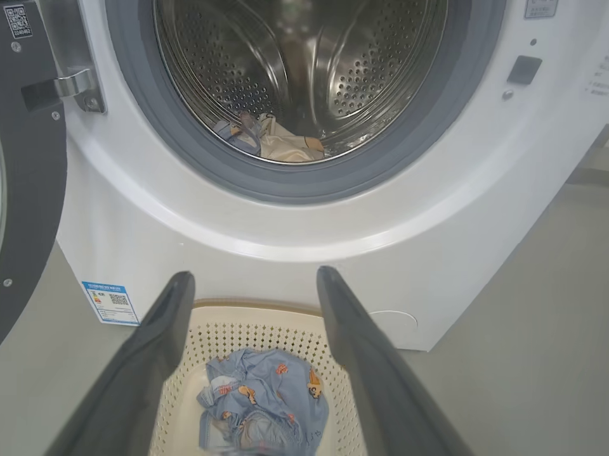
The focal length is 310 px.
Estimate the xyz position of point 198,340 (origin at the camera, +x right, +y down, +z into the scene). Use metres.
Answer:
(-0.164, 0.175, 0.465)

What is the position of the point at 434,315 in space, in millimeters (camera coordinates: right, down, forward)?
(195, 133, 500)

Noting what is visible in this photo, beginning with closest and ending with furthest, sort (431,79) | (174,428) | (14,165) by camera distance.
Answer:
(14,165)
(431,79)
(174,428)

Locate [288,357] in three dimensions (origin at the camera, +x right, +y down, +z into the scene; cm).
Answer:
(-2.6, 20.2, 48.7)

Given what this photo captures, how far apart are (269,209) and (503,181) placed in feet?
0.83

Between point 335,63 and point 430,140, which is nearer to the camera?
point 430,140

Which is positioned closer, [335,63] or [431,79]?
[431,79]

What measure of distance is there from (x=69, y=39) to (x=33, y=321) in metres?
0.51

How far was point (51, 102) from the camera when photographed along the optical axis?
223 millimetres

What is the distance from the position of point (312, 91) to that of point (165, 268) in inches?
17.58

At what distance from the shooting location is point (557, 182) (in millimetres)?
351

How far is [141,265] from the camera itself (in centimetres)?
40.6

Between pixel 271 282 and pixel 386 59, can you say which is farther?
pixel 386 59

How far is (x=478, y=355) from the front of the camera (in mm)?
598

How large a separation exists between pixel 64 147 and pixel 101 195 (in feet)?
0.30

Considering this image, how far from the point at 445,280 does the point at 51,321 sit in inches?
25.65

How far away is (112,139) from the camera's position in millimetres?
305

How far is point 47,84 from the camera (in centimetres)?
21.7

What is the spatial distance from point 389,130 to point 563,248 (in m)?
0.80

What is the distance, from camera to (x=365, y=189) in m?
0.36

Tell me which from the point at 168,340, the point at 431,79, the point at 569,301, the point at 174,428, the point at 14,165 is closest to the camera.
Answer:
the point at 168,340

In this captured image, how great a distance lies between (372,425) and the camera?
0.07 meters

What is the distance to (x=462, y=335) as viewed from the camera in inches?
24.62
